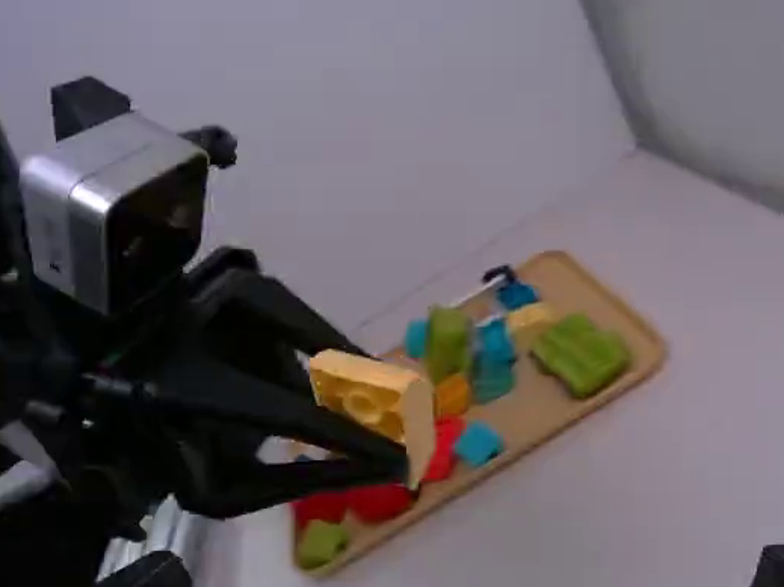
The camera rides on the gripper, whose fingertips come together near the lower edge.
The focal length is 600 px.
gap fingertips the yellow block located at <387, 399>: 8.8 cm
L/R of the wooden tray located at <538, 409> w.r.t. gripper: Right
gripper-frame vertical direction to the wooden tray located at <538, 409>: Down
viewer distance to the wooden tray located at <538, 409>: 52.4 cm
